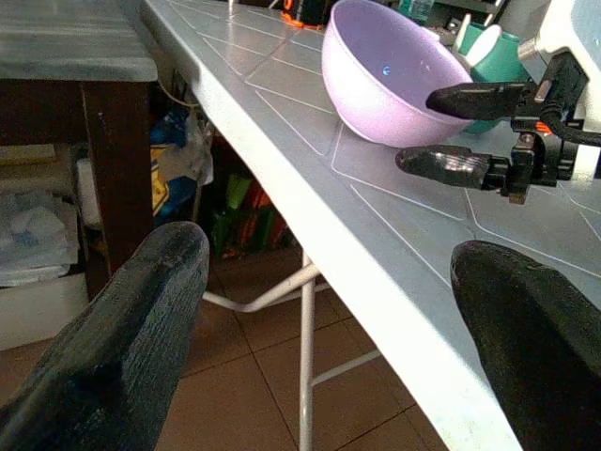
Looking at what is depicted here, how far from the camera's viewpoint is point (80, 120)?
0.365 metres

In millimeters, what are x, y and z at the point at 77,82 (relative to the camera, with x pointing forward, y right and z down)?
(338, -203, -129)

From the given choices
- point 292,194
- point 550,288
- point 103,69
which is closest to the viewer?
point 550,288

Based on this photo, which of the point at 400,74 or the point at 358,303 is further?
the point at 400,74

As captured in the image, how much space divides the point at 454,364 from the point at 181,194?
0.844m

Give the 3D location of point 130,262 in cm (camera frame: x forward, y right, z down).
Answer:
(7.6, -3.5, 0.7)

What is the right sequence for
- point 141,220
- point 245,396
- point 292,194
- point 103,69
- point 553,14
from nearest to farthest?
1. point 553,14
2. point 292,194
3. point 103,69
4. point 141,220
5. point 245,396

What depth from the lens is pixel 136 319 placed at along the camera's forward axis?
0.202 ft

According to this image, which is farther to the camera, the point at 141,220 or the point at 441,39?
the point at 141,220

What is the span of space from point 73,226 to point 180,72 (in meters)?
0.531

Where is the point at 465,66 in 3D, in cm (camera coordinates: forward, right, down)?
(38.1, 15.9, -16.1)

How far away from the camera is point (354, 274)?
0.229 meters

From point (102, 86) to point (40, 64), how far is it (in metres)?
0.049

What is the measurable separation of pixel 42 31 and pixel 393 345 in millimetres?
425

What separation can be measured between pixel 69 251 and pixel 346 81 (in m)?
0.721

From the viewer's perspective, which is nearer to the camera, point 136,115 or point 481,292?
point 481,292

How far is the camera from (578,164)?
205 millimetres

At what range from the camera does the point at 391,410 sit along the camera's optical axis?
0.897m

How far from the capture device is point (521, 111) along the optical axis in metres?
0.207

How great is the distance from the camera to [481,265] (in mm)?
90

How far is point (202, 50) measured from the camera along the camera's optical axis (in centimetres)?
43.5

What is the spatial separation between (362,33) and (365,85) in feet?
0.292

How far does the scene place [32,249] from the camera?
0.729 m
